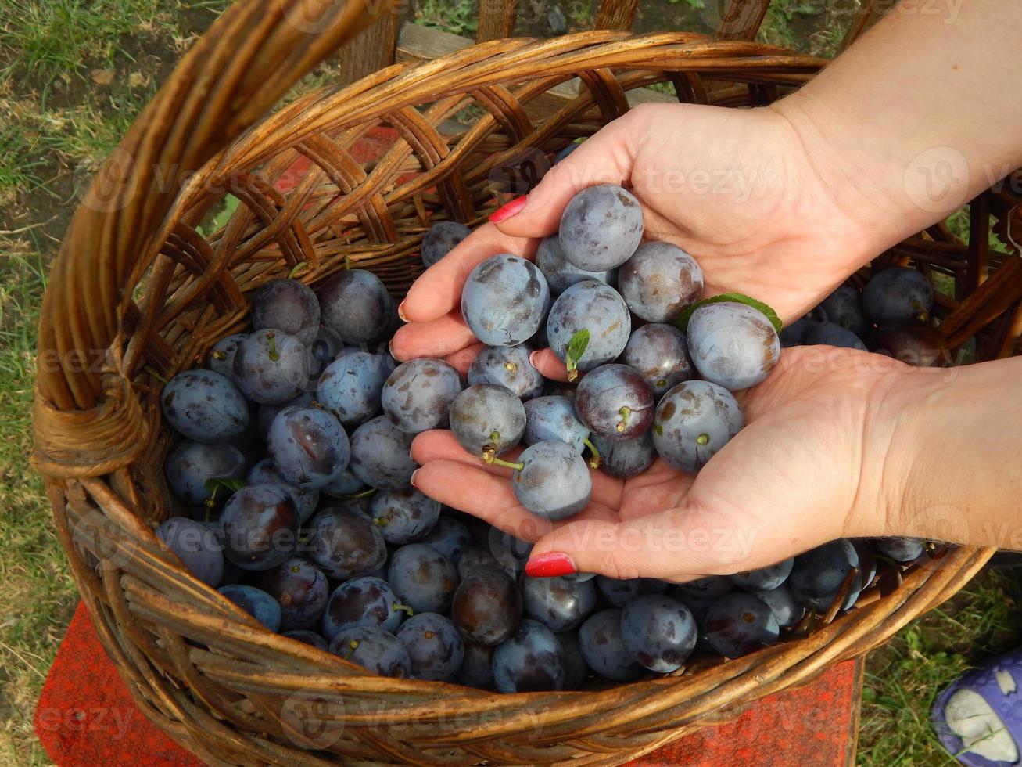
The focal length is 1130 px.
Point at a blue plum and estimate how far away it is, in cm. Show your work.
Position in the image: (592, 319)
Edges: (572, 379), (602, 283)
Span in pixels = √((602 − 572)² + (379 − 283)²) = 101 px
True span ≈ 3.5 cm
Depth = focal length × true span ÷ span in pixels = 1130 × 3.5 ÷ 101 = 39.2 cm
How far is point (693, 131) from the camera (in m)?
0.416
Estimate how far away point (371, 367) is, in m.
0.440
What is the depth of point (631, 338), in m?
0.413
